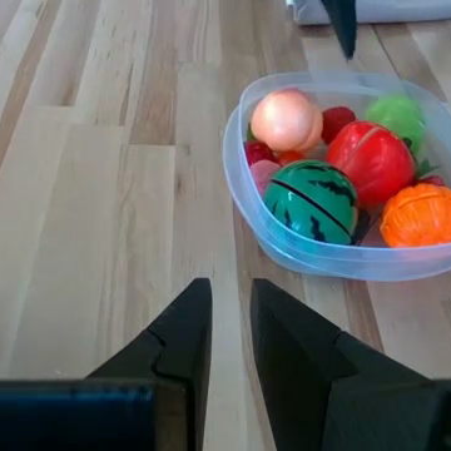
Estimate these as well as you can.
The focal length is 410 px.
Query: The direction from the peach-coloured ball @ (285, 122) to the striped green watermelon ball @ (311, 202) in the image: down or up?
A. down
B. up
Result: A
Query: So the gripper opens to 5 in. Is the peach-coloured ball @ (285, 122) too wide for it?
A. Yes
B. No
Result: B
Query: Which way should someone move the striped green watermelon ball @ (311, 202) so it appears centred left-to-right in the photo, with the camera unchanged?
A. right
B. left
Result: B
